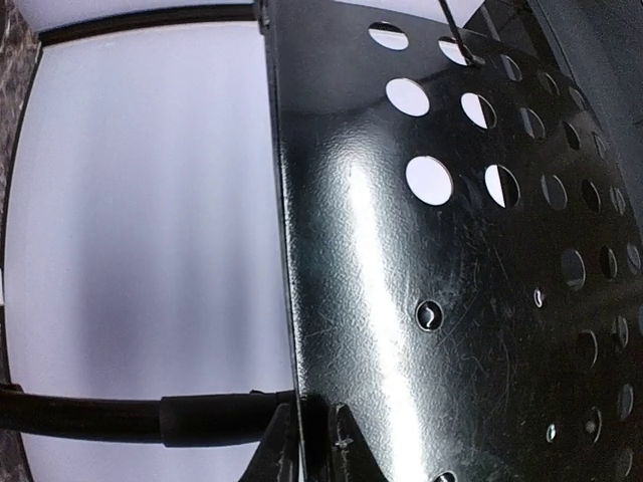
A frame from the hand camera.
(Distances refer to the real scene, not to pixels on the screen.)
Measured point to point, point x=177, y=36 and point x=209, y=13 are 3.1 inches apart.
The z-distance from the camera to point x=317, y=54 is 5.8 inches.
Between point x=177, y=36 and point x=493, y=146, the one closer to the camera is point x=493, y=146.
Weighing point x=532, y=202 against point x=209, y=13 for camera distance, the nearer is point x=532, y=202.
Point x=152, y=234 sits 19.5 inches from the camera.
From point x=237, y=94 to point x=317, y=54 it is 18.5 inches.
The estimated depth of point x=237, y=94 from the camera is 22.1 inches.
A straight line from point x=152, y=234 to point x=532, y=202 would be 19.6 inches long.
